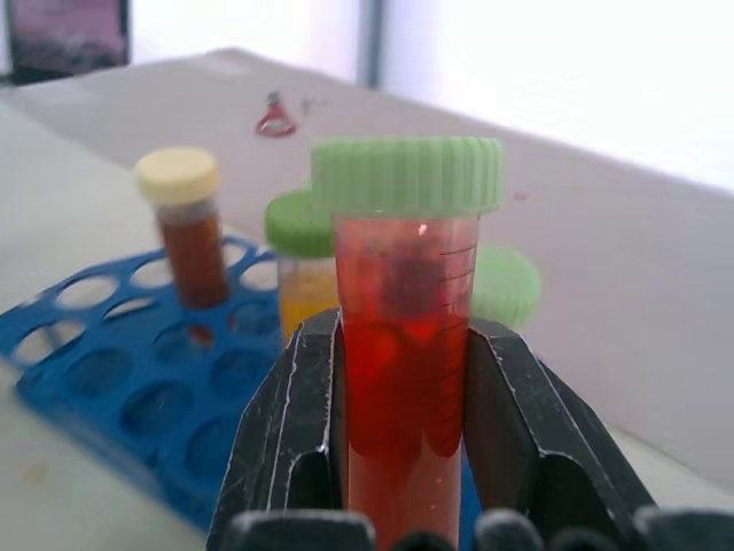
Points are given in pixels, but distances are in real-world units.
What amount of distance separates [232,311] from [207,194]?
61 mm

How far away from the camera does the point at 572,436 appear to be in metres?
0.060

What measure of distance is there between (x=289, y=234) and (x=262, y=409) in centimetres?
9.9

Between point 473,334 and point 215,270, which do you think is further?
point 215,270

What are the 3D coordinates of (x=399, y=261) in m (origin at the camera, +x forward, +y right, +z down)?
(0.074, 0.007, -0.002)

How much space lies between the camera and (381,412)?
0.274ft

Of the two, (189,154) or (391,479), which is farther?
(189,154)

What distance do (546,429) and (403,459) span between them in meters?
0.034

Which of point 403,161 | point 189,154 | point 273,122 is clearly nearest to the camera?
point 403,161

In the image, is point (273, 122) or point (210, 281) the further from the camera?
point (273, 122)

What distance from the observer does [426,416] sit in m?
0.084

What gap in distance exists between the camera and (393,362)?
0.261ft

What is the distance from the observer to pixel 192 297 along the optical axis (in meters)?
0.218

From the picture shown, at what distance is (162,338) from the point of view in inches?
8.36

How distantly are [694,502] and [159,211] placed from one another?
0.929ft

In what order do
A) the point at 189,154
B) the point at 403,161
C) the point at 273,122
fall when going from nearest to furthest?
the point at 403,161
the point at 189,154
the point at 273,122

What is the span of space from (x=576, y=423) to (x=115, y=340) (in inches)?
7.97

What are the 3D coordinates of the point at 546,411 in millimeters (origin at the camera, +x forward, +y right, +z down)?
(63, 26, 19)

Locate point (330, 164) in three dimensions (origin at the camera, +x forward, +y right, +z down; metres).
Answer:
(0.073, -0.005, -0.018)

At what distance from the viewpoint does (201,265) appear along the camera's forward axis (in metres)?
0.210

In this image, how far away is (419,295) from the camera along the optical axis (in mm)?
76

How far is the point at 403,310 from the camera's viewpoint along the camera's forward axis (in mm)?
77
